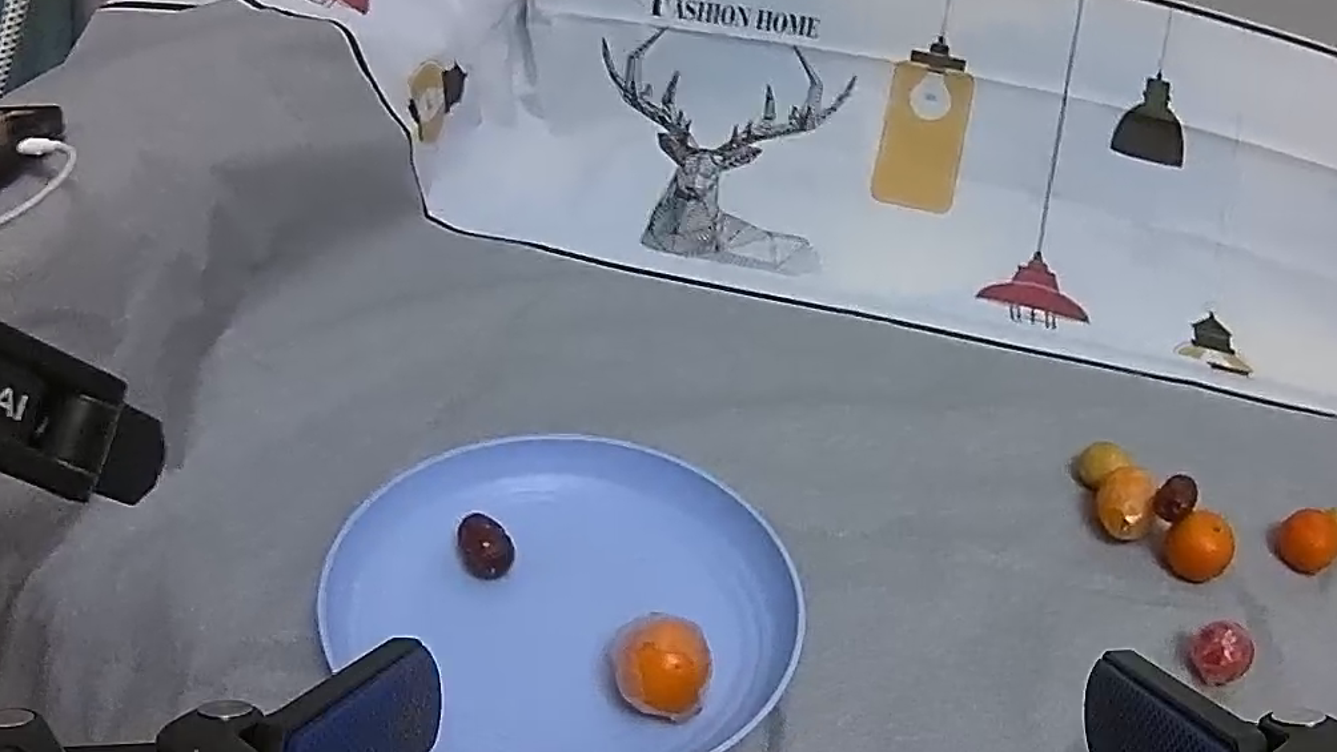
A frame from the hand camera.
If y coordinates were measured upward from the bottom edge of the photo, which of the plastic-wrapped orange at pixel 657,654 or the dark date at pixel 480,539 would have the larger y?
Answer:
the dark date
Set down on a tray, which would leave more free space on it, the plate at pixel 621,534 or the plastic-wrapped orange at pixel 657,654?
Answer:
the plastic-wrapped orange
